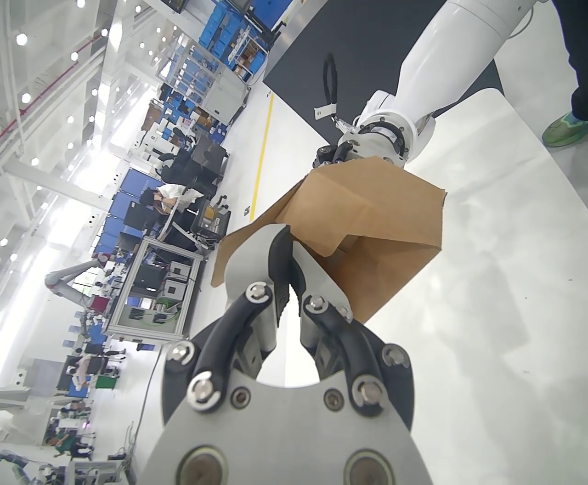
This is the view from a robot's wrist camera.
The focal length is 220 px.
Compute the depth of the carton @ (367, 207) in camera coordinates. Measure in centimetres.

Around 12.8 cm.

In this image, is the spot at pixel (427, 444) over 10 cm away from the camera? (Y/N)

Y

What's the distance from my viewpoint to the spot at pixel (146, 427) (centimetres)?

Maybe 281.7 cm.

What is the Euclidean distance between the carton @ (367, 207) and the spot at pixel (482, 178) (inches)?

15.2 in

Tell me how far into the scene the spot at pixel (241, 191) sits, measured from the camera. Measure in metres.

Looks like 3.244 m.

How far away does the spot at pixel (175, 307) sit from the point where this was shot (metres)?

The camera is 2.826 m from the spot at pixel (175, 307).

